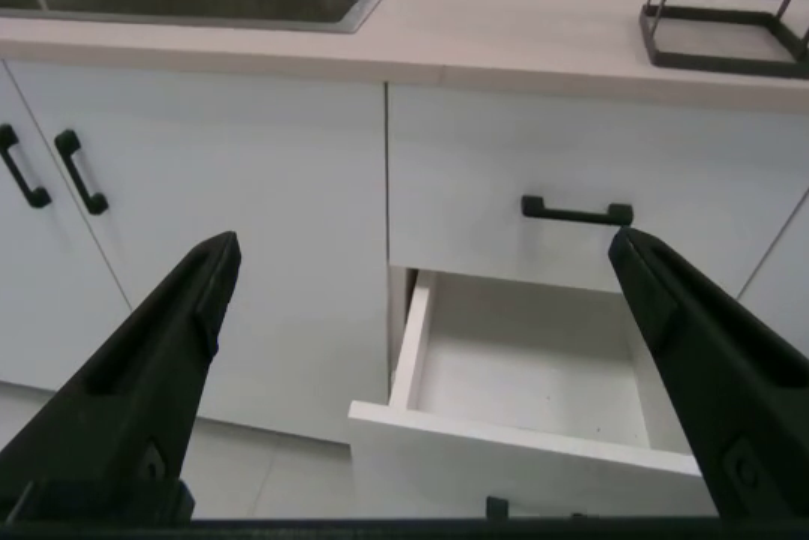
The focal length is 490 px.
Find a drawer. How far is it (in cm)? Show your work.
Pixel: (710, 170)
Edges: (389, 180), (793, 208)
Apparent size = √((793 − 389)² + (208 − 180)²) = 405 px
Real size ≈ 36.2 cm
Depth = focal length × real size ÷ apparent size = 490 × 36.2 ÷ 405 = 43.8 cm
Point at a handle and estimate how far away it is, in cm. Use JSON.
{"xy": [68, 141], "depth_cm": 50.4}
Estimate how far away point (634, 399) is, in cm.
62.2
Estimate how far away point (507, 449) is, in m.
0.408
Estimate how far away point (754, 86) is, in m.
0.358
